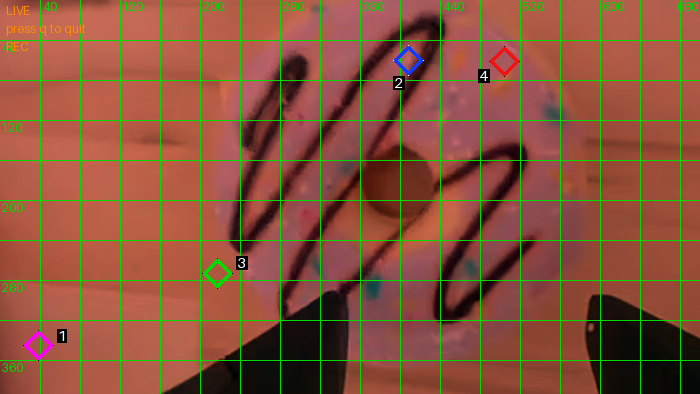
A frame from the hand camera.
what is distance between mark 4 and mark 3 10.0 cm
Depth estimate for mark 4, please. 10.3 cm
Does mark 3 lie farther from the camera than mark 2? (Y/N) Y
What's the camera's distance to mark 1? 18.1 cm
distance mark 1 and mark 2 15.0 cm
